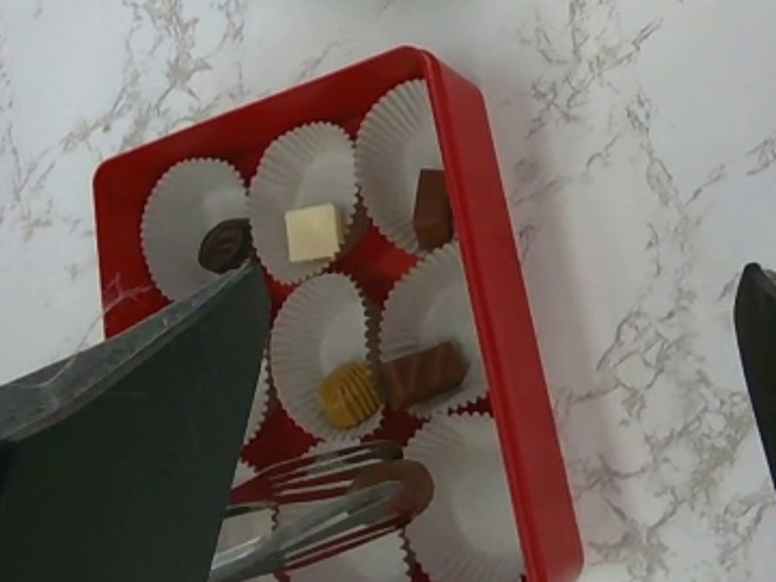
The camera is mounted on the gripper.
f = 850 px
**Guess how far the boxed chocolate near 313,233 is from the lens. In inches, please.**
17 inches

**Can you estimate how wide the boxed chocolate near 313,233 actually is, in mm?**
30 millimetres

